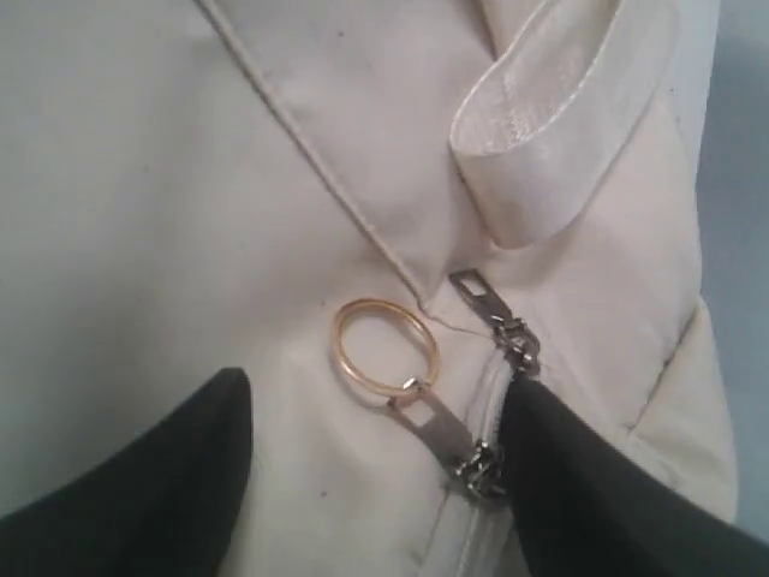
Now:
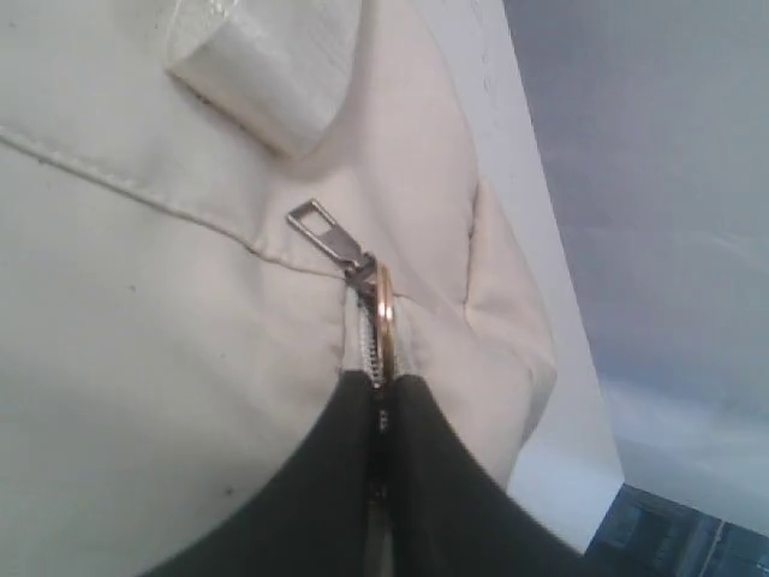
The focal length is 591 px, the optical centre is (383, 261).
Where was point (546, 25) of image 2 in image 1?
[738, 168]
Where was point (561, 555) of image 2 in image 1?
on the gripper
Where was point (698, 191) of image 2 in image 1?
out of view
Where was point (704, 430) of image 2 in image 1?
out of view
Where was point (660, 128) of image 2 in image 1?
out of view
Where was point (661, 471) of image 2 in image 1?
out of view
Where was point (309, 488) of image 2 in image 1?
on the gripper
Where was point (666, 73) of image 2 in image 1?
out of view
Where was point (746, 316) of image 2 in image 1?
out of view
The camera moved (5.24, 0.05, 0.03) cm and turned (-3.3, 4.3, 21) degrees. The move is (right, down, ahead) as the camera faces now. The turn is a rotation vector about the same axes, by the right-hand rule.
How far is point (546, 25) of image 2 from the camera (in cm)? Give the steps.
Match in image 1: (738, 168)
Lens distortion: small
Corrected for the turn = (738, 168) rotated by (3.3, -4.3, -21) degrees = (625, 27)
Parallax in x = 625 − 546 = 79 px
Pixels from centre = 625 − 383 = 242 px
Depth = (focal length × move right − pixels from centre × move ahead) / parallax = (591 × 5.24 − 242 × 0.03) / 79 = (3096.84 − 7.26) / 79 = 3089.58 / 79 = 39.1 cm
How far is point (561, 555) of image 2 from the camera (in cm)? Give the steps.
Match in image 1: it moves with the camera, so can't triangulate
Depth ≈ 6.4 cm
